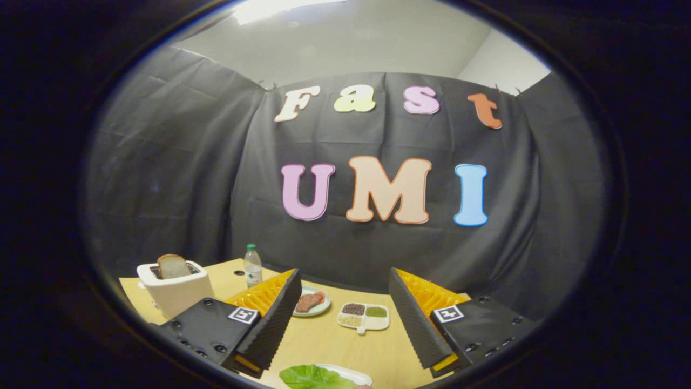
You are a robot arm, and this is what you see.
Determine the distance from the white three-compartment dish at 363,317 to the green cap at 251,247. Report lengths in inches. 17.4 in
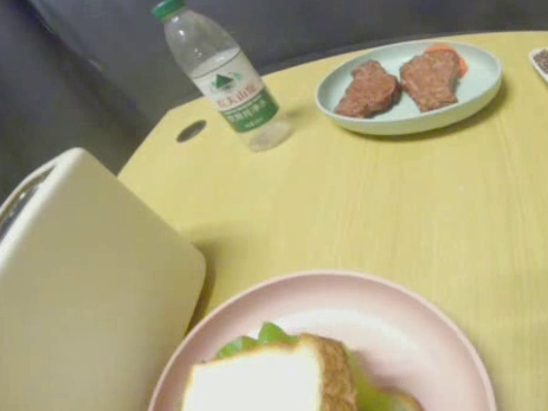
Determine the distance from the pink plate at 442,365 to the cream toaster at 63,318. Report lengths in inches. 8.7 in
